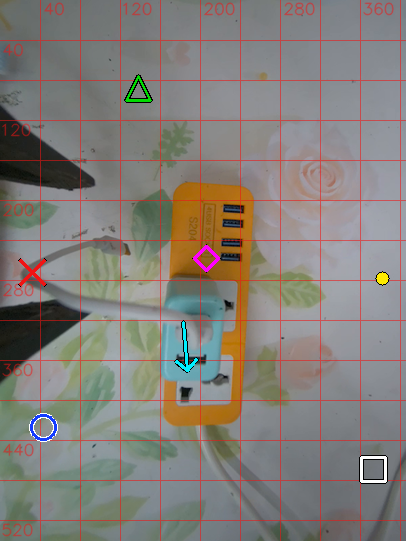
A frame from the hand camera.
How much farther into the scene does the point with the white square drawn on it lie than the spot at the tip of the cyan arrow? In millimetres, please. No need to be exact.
103 mm

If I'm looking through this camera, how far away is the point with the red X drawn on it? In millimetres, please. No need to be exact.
168 mm

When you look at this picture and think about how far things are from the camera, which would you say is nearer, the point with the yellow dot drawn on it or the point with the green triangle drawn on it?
the point with the green triangle drawn on it

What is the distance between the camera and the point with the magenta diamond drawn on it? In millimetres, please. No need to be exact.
148 mm

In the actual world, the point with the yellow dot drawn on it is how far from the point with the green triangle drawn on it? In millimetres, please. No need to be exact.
238 mm

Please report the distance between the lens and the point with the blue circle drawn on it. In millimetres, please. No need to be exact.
187 mm

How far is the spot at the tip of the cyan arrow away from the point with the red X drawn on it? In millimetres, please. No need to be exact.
128 mm

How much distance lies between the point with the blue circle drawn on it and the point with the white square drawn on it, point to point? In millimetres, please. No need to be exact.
263 mm

